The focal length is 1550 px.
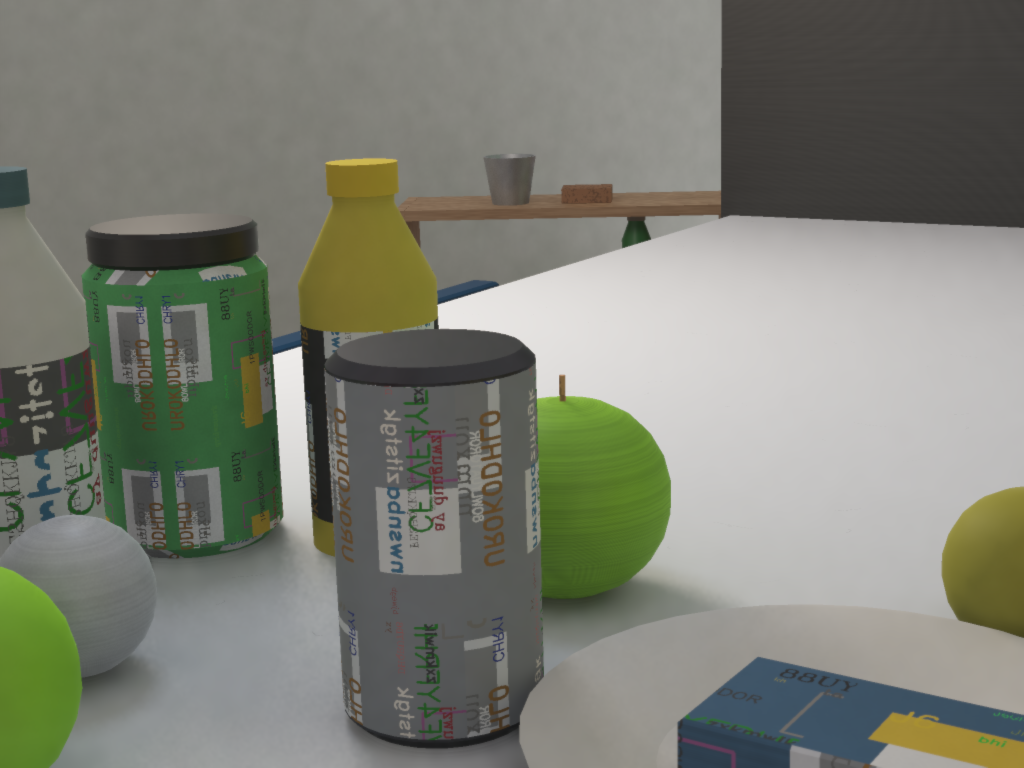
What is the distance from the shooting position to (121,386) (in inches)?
25.37

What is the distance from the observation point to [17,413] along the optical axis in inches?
22.42

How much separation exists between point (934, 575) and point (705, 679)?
0.15m

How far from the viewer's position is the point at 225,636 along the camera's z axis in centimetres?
57.7

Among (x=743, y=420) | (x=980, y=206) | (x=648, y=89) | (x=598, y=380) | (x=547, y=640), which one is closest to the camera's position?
(x=547, y=640)

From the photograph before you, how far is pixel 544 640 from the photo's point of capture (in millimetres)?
565

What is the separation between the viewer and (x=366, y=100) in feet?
15.05

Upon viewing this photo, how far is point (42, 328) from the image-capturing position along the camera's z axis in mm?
569

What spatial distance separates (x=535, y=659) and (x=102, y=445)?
257 mm

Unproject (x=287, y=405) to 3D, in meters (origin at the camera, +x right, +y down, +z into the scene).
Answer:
(-0.134, 0.013, 0.924)

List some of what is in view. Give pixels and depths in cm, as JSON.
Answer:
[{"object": "can", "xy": [436, 533], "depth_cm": 46.3}]

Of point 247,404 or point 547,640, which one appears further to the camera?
point 247,404

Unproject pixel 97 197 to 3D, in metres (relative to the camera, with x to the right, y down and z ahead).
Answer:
(-1.089, -0.490, 4.066)

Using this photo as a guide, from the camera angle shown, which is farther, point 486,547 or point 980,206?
point 980,206

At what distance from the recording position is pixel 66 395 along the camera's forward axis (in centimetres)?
58.1

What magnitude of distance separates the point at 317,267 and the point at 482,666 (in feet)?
0.73

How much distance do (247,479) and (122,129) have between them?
361.1 cm

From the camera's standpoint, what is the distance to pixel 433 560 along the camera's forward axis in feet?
1.52
